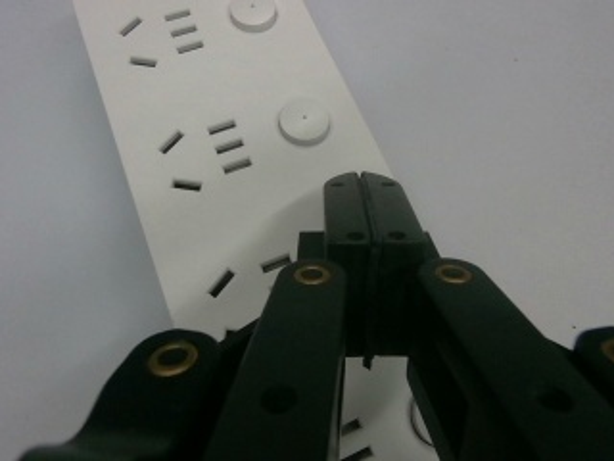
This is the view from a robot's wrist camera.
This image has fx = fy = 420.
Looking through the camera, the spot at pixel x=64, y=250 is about 13.9 cm away.
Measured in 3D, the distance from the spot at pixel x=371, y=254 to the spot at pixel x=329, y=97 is 6.3 cm.
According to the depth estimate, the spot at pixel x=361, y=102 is 16.0 cm from the camera.
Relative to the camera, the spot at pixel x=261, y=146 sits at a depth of 11.9 cm.
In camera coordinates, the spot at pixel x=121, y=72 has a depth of 12.6 cm.
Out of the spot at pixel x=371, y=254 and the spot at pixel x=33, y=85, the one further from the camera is the spot at pixel x=33, y=85.
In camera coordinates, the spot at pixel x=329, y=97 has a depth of 12.5 cm.
